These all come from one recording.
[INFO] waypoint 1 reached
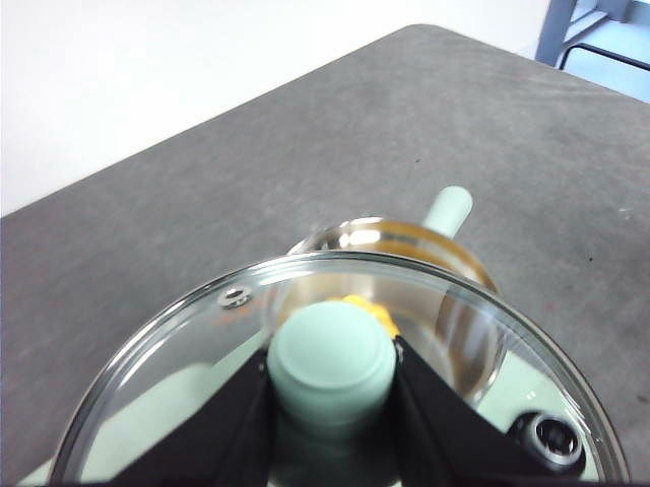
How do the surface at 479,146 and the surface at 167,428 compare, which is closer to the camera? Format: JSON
{"answer": "surface at 167,428"}
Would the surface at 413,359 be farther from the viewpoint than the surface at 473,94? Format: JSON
{"answer": false}
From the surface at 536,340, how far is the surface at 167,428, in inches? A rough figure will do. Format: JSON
{"answer_in": 5}
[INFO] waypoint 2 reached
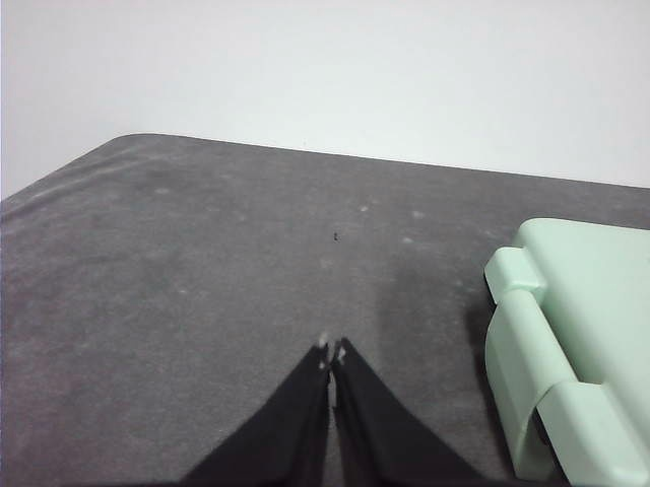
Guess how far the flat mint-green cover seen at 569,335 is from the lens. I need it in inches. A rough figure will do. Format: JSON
{"answer_in": 10}
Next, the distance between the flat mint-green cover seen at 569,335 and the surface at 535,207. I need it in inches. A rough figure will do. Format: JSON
{"answer_in": 15}
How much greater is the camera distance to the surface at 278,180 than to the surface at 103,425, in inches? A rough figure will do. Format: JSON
{"answer_in": 14}
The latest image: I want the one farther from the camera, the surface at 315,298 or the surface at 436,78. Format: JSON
{"answer": "surface at 436,78"}
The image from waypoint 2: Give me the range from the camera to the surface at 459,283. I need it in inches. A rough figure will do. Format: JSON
{"answer_in": 16}
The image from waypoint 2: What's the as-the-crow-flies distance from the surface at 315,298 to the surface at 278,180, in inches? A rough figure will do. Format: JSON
{"answer_in": 10}
